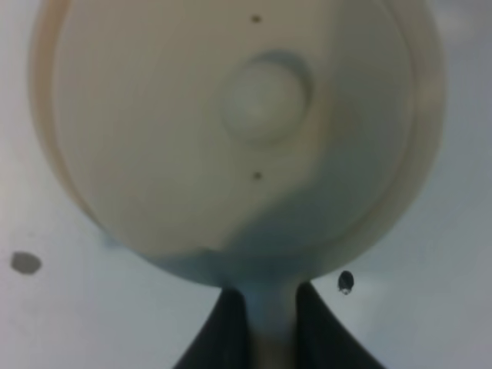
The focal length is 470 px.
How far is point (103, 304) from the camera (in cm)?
16.9
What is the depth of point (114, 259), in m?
0.164
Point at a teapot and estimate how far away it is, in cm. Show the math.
Location: (231, 154)
Edge pixels: (61, 183), (424, 183)
Apparent span = 424 - 61 = 363 px
True span ≈ 13.0 cm
Depth = focal length · true span / apparent span = 470 · 13.0 / 363 = 16.8 cm
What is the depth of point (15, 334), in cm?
16.6
